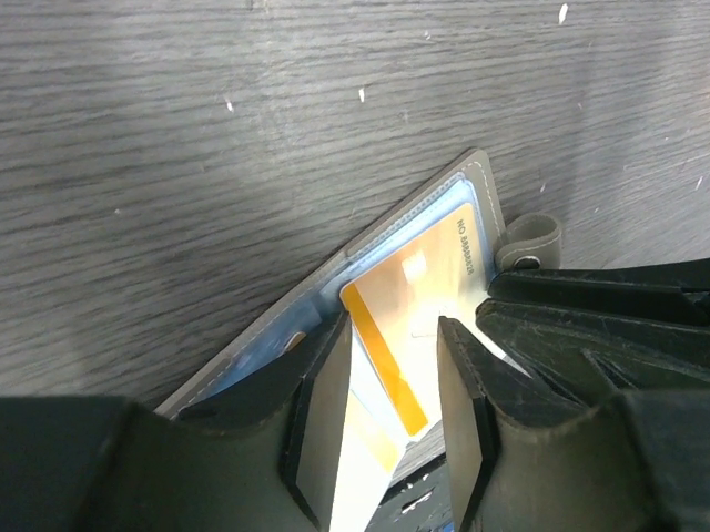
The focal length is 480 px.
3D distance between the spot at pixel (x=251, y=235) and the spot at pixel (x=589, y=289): 11.4 centimetres
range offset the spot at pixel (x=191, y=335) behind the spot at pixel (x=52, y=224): 2.7 centimetres
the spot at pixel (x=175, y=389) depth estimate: 13.2 centimetres
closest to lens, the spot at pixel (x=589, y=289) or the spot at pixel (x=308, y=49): the spot at pixel (x=308, y=49)
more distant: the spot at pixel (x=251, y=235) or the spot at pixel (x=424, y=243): the spot at pixel (x=424, y=243)
